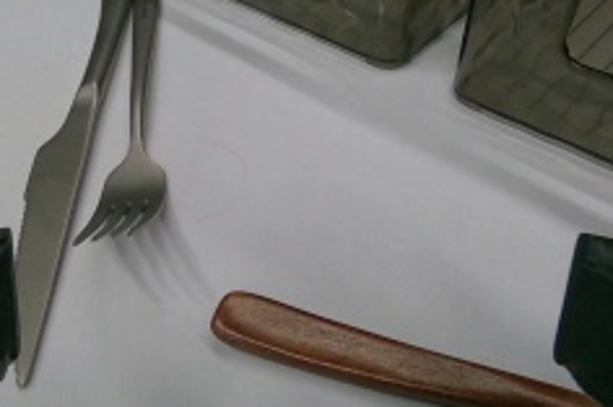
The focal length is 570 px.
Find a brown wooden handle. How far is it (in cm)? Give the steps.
Location: (261, 327)
Endpoints: (419, 398), (433, 353)
Apparent size = √((433 − 419)² + (398 − 353)²) = 47 px
Real size ≈ 1.2 cm
Distance = focal length × real size / apparent size = 570 × 1.2 / 47 = 14.6 cm
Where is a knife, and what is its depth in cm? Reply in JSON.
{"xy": [55, 182], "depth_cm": 20.5}
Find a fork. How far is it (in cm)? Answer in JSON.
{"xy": [133, 187], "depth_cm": 20.0}
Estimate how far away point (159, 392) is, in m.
0.152
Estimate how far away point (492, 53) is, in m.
0.192
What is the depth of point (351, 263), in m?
0.171
